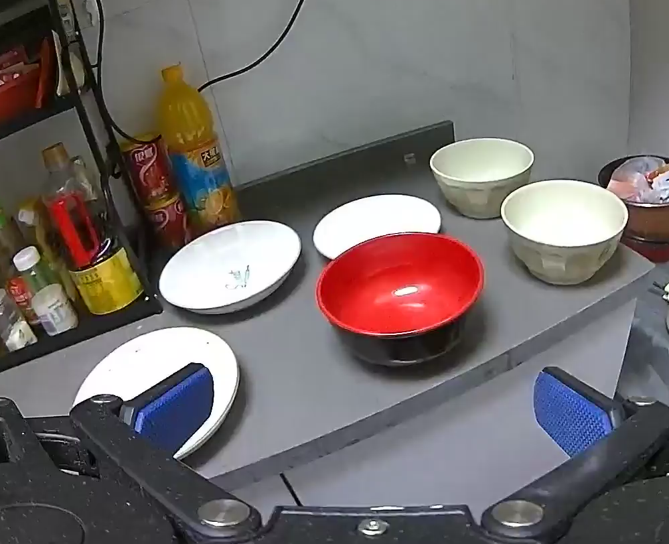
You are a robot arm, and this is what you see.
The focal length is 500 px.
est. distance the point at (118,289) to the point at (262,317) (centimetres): 20
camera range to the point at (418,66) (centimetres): 82
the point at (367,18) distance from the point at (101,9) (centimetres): 42
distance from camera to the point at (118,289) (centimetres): 62
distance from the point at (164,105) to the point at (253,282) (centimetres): 28
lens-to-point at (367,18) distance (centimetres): 75
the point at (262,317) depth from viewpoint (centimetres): 60
